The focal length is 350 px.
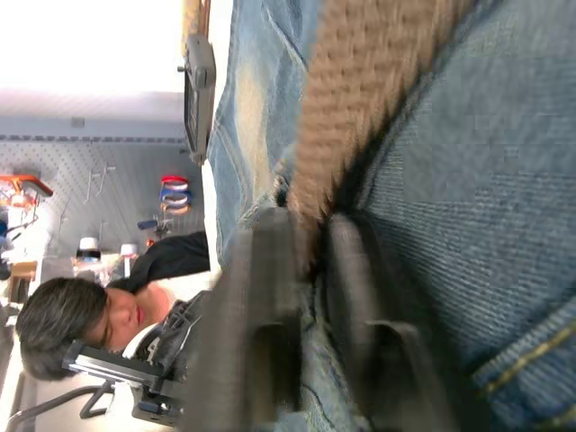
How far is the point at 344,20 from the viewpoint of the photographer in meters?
0.073

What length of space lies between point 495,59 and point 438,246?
38 mm

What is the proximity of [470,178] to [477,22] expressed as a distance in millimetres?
29

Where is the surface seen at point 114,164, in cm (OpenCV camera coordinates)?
(-48.9, -13.7, 98.3)

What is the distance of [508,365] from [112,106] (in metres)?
0.981

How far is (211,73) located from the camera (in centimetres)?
52.9

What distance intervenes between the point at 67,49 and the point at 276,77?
28.59 inches

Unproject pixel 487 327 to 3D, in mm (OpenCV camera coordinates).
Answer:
(38, 22, 67)

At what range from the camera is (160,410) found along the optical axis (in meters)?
0.185

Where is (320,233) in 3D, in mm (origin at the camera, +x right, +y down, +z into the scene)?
(8, 5, 90)

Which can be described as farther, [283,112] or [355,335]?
[283,112]

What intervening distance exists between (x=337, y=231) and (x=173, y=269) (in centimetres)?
99.7

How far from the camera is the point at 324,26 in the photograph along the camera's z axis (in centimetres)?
7.6

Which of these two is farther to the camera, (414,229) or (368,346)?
(414,229)

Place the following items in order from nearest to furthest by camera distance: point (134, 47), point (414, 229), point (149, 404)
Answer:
point (414, 229) < point (149, 404) < point (134, 47)

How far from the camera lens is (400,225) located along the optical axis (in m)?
0.086

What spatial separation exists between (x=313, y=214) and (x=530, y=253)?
4.7cm

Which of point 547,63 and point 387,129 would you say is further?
point 387,129

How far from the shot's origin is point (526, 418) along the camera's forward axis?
0.198ft

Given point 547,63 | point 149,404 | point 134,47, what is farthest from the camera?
point 134,47

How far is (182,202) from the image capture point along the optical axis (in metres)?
1.238

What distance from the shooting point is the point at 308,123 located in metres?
0.087

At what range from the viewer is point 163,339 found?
0.643ft
